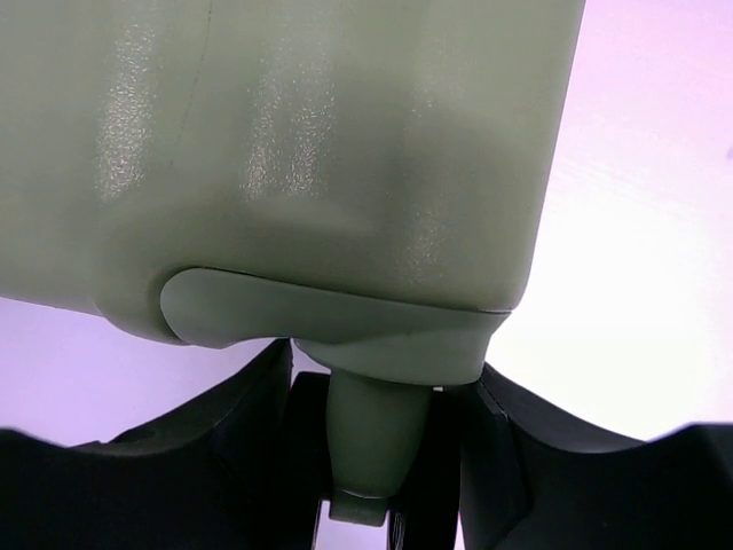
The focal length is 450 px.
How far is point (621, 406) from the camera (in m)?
0.292
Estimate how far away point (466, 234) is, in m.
0.089
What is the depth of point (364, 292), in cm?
9.0
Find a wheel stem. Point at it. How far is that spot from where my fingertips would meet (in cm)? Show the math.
Where the fingertips would meet: at (366, 346), depth ≈ 14.9 cm
Wheel stem: at (369, 447), depth ≈ 10.6 cm
Forward = object depth - fingertip depth = 10.6 - 14.9 = -4.3 cm
Right of the fingertips ≈ 0.1 cm
Down from the fingertips ≈ 1.8 cm
Straight-line distance = √(forward² + right² + down²) = √((-4.3)² + 0.1² + 1.8²) = 4.7 cm
